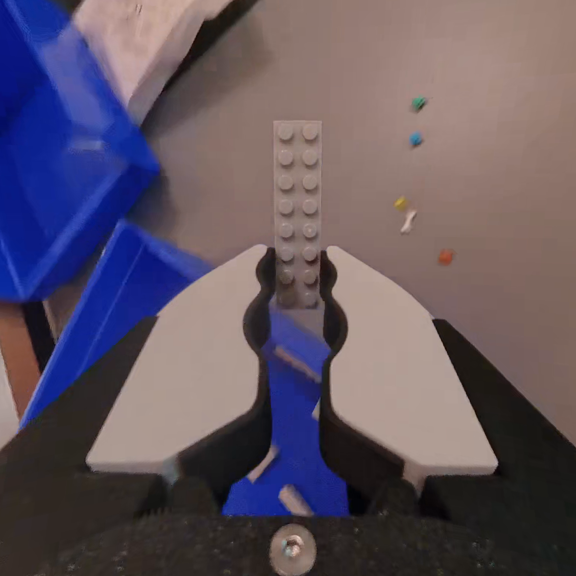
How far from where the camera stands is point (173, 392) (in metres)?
0.07

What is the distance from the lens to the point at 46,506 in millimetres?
58

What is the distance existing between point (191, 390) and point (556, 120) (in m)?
0.31

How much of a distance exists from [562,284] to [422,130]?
0.15 meters

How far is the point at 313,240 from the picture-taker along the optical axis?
13.6cm

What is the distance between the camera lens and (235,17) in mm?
386

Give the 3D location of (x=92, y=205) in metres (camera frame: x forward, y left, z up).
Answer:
(0.369, 0.180, 0.077)

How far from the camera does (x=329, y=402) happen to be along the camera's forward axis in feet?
0.24

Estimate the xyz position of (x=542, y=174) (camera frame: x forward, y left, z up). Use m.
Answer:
(0.263, -0.176, 0.078)

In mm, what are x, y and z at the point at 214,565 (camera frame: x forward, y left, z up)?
(48, 9, -33)

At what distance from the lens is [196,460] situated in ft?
0.21

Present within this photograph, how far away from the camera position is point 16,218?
0.47 meters

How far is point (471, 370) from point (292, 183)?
0.268 ft

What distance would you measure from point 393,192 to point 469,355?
0.25 metres

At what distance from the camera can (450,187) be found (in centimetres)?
28.9

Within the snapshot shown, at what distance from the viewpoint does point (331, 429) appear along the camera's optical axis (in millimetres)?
72
